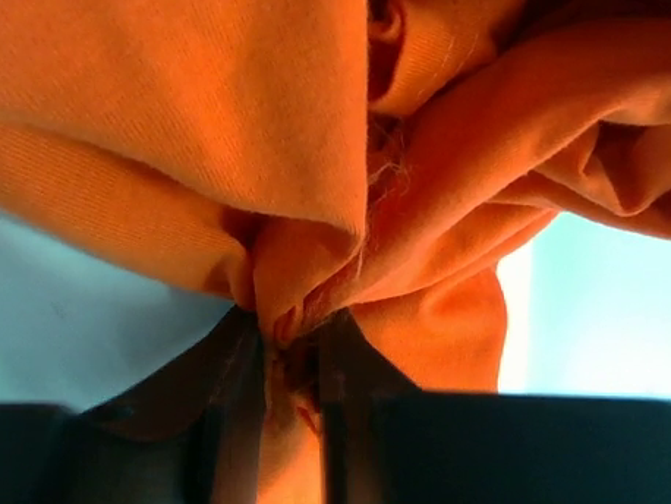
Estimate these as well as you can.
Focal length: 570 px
Give the depth of the point at (221,339) relative to the camera. (Unit: millimetres) Answer in a sentence. From where the picture was taken, the point at (221,339) is about 108 millimeters away.
Would you say the point at (312,158) or the point at (172,424) is farther from the camera? Answer in a sentence. Measured from the camera, the farther of the point at (312,158) and the point at (172,424) is the point at (312,158).
From where this photo was taken, how far away is the point at (328,380) in millimetres? Answer in a sentence. From where the picture was taken, the point at (328,380) is about 90 millimeters away.
